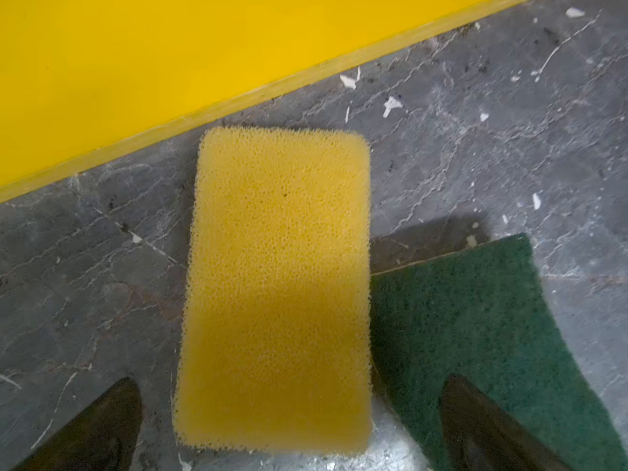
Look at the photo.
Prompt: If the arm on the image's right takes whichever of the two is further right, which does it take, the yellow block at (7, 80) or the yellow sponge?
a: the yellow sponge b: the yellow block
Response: a

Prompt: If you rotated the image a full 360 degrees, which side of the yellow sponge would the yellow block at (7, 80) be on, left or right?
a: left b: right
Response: a

